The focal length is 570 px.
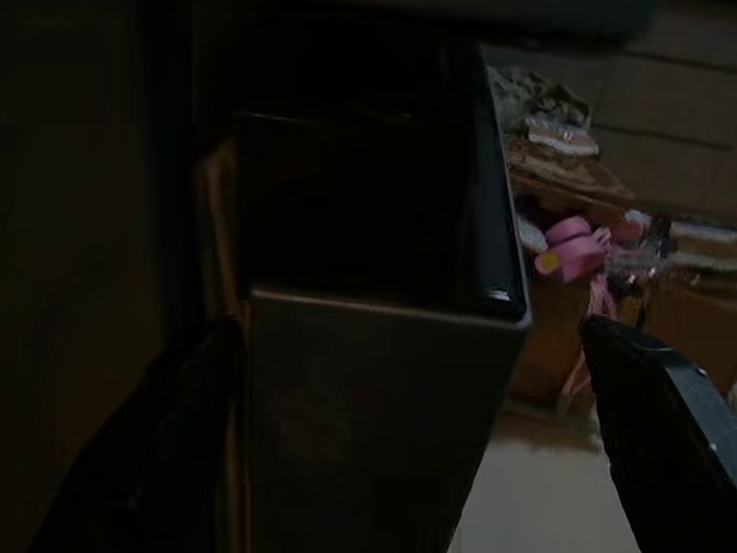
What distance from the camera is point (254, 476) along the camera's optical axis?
0.114 meters

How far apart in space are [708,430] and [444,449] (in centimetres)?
5.0

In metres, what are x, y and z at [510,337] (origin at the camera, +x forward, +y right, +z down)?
(0.086, 0.022, 0.009)

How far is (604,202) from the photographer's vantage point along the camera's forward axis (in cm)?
102.1

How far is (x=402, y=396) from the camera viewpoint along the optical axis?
9.8 centimetres

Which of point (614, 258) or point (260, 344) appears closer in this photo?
point (260, 344)

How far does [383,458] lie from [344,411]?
0.55 inches

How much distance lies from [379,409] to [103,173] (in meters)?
0.060

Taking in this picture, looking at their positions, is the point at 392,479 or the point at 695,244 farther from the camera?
the point at 695,244

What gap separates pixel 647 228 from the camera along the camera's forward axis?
106.5cm

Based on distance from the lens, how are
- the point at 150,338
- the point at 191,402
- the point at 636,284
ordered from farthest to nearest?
the point at 636,284, the point at 150,338, the point at 191,402

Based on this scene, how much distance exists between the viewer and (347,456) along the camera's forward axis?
10.9 centimetres

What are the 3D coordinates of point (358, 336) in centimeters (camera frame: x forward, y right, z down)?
(9.1, -0.2, 1.0)

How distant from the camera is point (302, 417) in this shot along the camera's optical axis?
10.4cm

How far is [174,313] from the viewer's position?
104 millimetres

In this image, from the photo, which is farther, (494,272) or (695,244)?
(695,244)

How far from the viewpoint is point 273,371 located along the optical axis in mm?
98

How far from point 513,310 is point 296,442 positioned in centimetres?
5.0

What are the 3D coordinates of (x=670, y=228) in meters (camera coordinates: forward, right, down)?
(1.111, 0.602, -0.096)

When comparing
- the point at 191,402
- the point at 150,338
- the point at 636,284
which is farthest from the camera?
the point at 636,284

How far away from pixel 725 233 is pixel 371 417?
1.240 m

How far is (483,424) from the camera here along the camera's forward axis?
105 mm

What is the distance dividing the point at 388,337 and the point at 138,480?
0.136 ft
